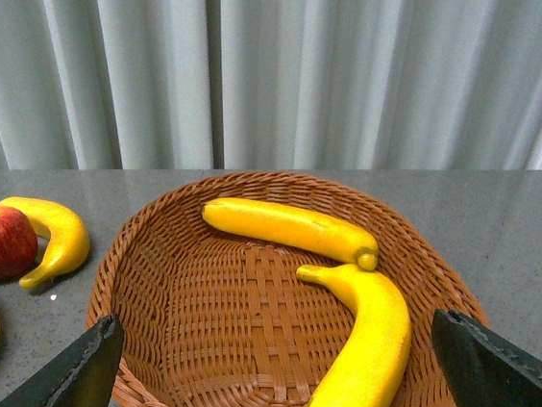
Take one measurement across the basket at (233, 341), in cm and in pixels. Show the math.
True span ≈ 24.7 cm
Edge pixels: (86, 316), (485, 316)
Span in pixels = 485 - 86 = 399 px
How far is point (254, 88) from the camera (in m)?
0.603
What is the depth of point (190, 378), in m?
0.261
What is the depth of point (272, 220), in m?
0.382
